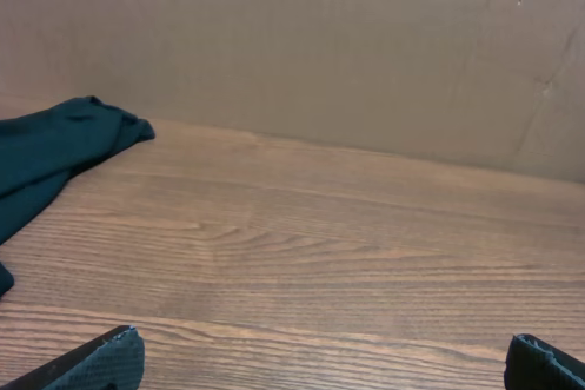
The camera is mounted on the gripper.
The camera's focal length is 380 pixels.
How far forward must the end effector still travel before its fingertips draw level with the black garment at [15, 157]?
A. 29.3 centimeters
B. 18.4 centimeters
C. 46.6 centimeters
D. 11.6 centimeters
A. 29.3 centimeters
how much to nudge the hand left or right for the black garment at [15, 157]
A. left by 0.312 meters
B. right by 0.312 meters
A. left by 0.312 meters
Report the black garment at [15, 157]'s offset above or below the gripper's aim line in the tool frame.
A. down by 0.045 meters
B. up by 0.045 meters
A. down by 0.045 meters
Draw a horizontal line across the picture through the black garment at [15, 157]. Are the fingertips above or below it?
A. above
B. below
B. below
